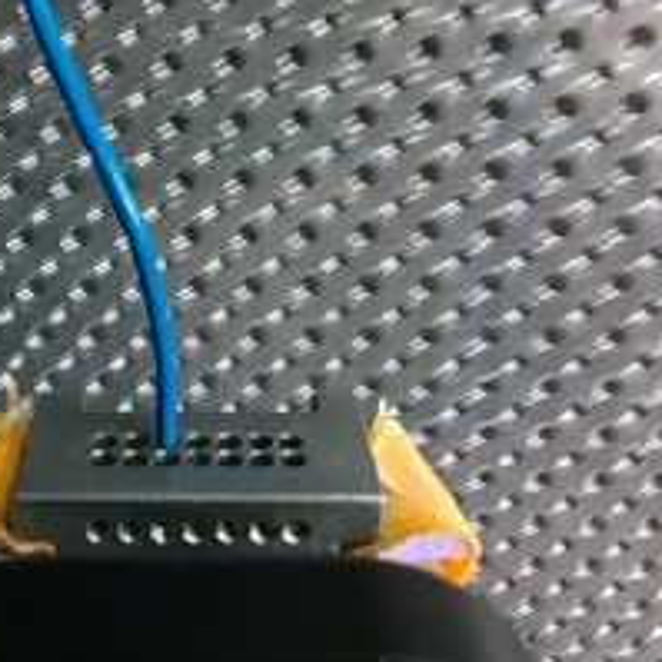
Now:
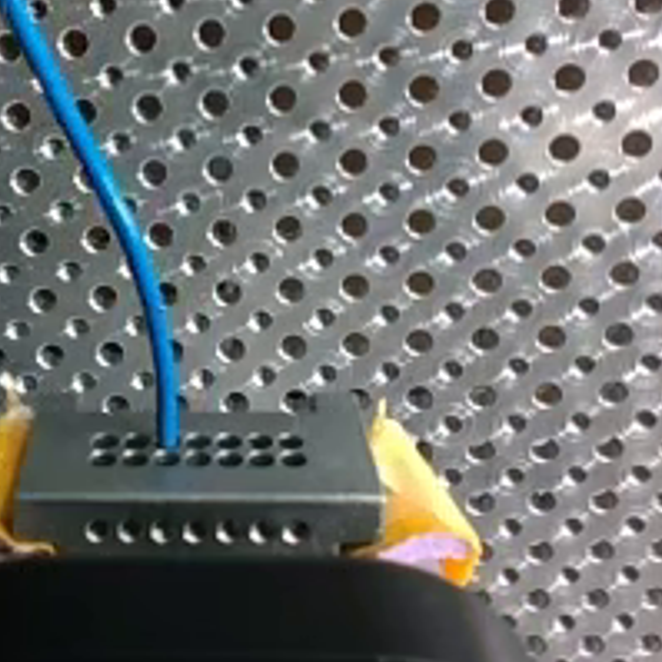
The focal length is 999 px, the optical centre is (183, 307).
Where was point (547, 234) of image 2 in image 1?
[359, 247]
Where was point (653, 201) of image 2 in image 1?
[451, 221]
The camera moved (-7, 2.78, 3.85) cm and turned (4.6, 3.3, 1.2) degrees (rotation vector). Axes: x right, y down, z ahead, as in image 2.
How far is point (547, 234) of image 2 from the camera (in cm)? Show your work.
In image 1: (359, 247)
Lens distortion: small
With the camera's turn undone = (359, 247) rotated by (-4.6, -3.3, -1.2) degrees = (299, 324)
Shift in x = 299 − 547 = -248 px
Pixels from centre = 299 − 183 = 116 px
Depth = (focal length × move right − pixels from centre × move ahead) / shift = (999 × (-7) − 116 × 3.85) / (-248) = (-6993 − 446.6) / (-248) = -7439.6 / (-248) = 30.0 cm
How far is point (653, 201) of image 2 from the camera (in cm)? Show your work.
In image 1: (451, 221)
Lens distortion: small
With the camera's turn undone = (451, 221) rotated by (-4.6, -3.3, -1.2) degrees = (388, 297)
Shift in x = 388 − 653 = -265 px
Pixels from centre = 388 − 183 = 205 px
Depth = (focal length × move right − pixels from centre × move ahead) / shift = (999 × (-7) − 205 × 3.85) / (-265) = (-6993 − 789.25) / (-265) = -7782.25 / (-265) = 29.4 cm
